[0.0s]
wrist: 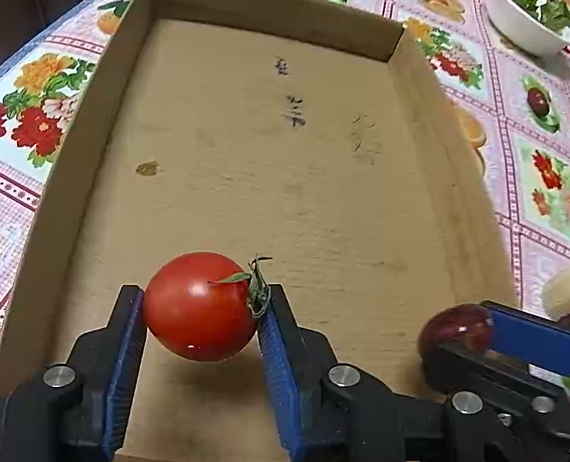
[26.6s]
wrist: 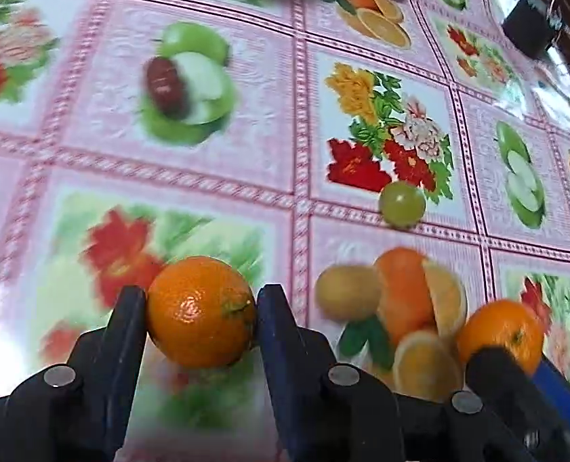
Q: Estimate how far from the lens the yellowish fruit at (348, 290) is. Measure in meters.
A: 0.168 metres
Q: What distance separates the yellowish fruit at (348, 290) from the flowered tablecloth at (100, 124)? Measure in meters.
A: 0.134 metres
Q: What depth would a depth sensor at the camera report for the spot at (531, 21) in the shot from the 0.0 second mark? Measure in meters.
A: 0.365 metres
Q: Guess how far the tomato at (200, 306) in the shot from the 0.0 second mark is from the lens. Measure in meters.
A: 0.101 metres
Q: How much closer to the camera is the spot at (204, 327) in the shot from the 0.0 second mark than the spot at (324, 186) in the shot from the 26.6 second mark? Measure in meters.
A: 0.108 metres
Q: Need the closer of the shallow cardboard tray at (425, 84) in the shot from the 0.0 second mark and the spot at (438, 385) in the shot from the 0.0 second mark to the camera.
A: the spot at (438, 385) in the shot from the 0.0 second mark
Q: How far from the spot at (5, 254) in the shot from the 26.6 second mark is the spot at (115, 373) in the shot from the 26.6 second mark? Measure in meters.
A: 0.099 metres
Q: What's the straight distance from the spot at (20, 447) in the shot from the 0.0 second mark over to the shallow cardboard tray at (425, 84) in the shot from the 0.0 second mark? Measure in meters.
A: 0.296 metres
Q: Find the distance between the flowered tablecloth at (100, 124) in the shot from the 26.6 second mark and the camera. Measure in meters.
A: 0.177 metres
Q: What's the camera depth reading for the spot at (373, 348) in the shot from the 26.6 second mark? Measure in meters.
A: 0.185 metres
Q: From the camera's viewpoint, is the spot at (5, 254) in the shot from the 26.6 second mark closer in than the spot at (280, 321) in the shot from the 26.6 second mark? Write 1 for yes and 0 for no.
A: 0
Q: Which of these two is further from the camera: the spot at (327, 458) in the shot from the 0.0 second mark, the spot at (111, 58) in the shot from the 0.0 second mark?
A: the spot at (111, 58) in the shot from the 0.0 second mark
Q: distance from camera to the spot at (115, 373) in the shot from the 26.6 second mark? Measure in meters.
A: 0.079 metres
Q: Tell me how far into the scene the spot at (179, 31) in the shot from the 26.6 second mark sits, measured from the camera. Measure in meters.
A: 0.216 metres
